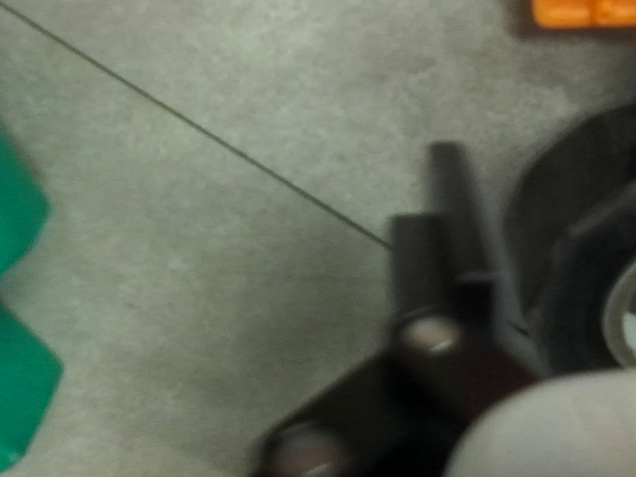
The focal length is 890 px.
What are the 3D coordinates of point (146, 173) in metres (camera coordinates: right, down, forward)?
(-0.033, -0.013, 0.174)

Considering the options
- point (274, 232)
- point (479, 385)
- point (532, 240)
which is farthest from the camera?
point (274, 232)

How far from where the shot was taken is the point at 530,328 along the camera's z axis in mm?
154

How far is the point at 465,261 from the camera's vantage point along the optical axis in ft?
0.38

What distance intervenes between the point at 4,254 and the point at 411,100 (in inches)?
2.98

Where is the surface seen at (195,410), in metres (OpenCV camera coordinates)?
(-0.027, 0.038, 0.206)

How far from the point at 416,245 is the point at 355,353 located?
0.221ft

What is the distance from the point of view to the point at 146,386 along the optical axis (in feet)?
0.66

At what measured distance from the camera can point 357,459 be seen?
0.10 meters

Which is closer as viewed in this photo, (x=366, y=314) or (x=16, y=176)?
(x=16, y=176)

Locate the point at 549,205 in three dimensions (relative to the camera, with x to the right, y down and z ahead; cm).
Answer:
(4.1, -0.6, 15.4)

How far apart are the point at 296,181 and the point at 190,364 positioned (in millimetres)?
51

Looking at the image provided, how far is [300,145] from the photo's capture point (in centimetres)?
17.0

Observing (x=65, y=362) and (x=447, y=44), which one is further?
(x=65, y=362)

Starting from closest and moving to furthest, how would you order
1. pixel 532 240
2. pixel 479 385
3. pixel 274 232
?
1. pixel 479 385
2. pixel 532 240
3. pixel 274 232

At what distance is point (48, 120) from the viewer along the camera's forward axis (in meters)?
0.17

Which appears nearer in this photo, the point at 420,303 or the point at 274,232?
the point at 420,303

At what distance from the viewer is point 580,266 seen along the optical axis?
0.14 meters

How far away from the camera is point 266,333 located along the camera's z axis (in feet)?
0.64

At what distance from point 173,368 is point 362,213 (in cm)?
5.7

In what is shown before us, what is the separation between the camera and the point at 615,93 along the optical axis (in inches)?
6.37

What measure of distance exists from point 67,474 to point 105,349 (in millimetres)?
39
